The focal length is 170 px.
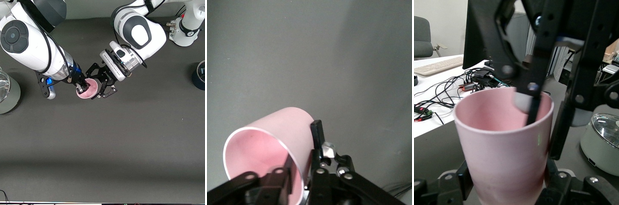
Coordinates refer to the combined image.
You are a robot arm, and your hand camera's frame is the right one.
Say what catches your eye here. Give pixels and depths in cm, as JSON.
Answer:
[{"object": "pot", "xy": [616, 145], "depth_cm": 55.4}]

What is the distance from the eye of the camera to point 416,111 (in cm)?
72.2

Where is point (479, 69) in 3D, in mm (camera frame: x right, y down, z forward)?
(-240, -215, 1098)

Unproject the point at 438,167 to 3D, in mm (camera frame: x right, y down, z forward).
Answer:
(-246, 205, 526)

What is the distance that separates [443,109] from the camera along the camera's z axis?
30.47 inches

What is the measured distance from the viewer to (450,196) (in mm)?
89

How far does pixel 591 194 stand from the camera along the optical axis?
97 mm

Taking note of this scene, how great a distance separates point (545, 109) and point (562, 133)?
0.023m

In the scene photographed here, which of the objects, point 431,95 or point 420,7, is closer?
point 431,95

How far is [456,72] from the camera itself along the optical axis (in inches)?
44.13

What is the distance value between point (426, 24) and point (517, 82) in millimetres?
2209

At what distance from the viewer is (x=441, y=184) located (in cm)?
10.8

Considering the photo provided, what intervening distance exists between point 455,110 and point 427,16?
2.442m

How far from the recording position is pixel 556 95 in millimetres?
1097

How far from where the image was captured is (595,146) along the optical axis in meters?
0.609

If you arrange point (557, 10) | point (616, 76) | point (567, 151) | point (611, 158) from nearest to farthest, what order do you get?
point (557, 10), point (616, 76), point (611, 158), point (567, 151)

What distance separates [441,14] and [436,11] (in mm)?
69

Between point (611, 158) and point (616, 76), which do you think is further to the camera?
point (611, 158)
